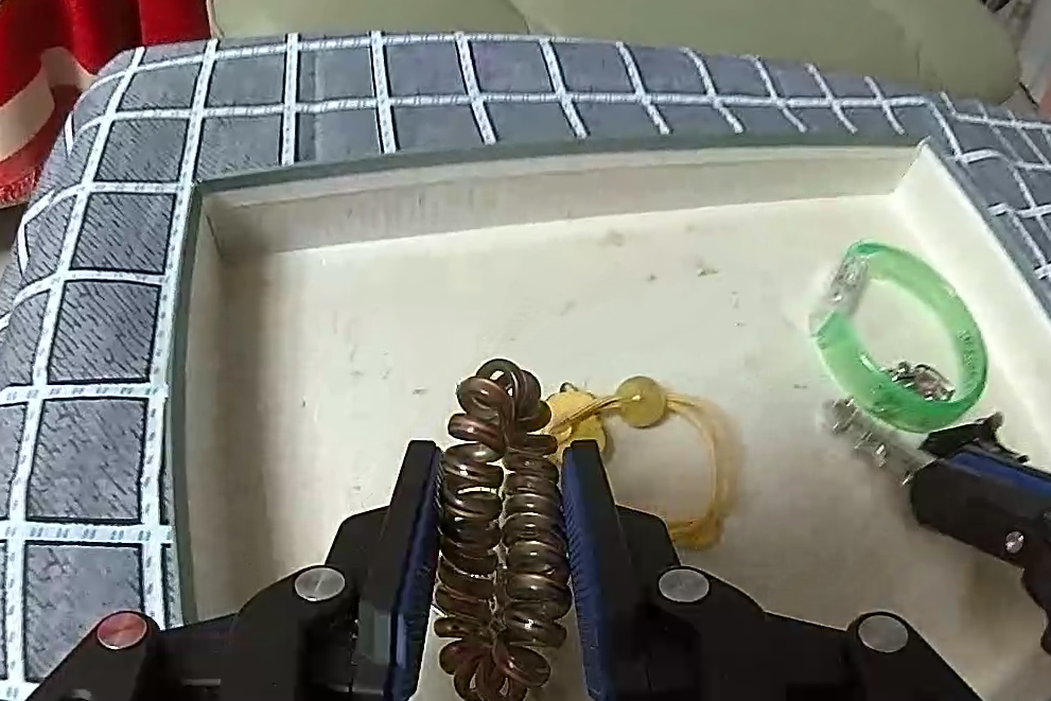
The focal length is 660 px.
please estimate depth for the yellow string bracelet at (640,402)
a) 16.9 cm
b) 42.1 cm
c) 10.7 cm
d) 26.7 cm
a) 16.9 cm

